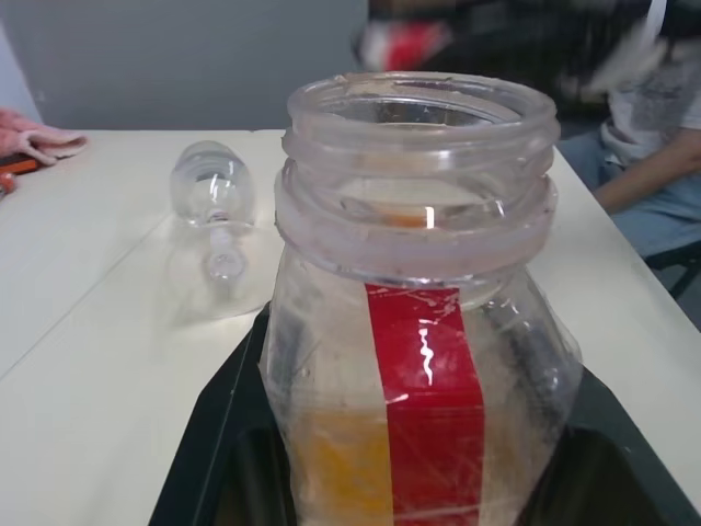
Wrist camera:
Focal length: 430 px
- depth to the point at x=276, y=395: 64 mm
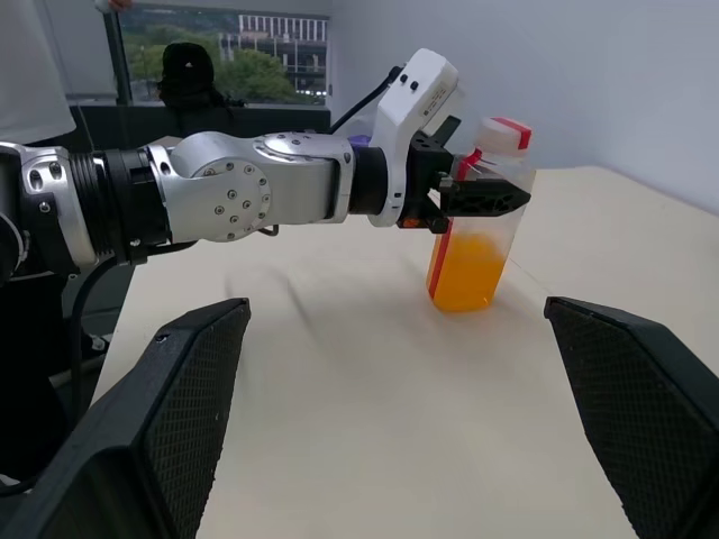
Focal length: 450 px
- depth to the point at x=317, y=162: 292 mm
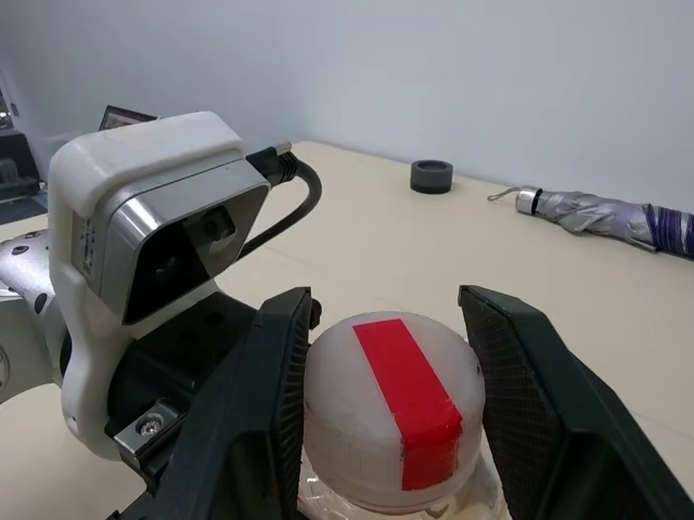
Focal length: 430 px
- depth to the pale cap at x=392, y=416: 77 mm
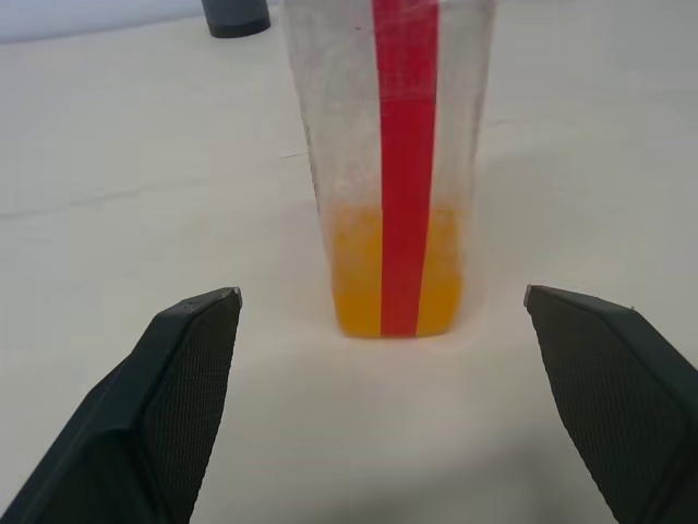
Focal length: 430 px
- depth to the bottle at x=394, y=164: 112 mm
